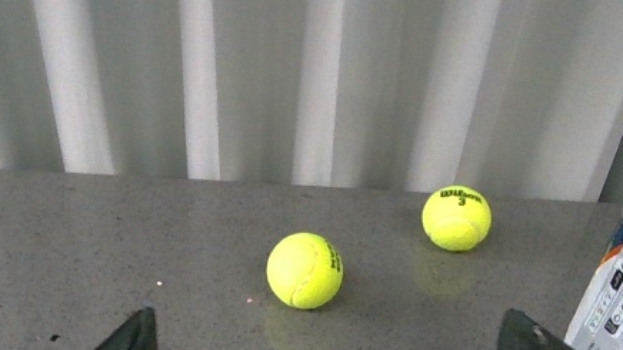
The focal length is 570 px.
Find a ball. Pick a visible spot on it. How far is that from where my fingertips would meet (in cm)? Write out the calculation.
Where the fingertips would meet: pixel (319, 332), depth ≈ 10.2 cm
Ball: pixel (303, 262), depth ≈ 48.0 cm
Forward = object depth - fingertip depth = 48.0 - 10.2 = 37.8 cm
Right of the fingertips ≈ 2.0 cm
Down from the fingertips ≈ 2.0 cm
Distance = √(forward² + right² + down²) = √(37.8² + 2.0² + 2.0²) = 37.9 cm
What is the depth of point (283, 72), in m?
0.654
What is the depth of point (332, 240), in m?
0.612
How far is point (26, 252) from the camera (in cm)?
56.2
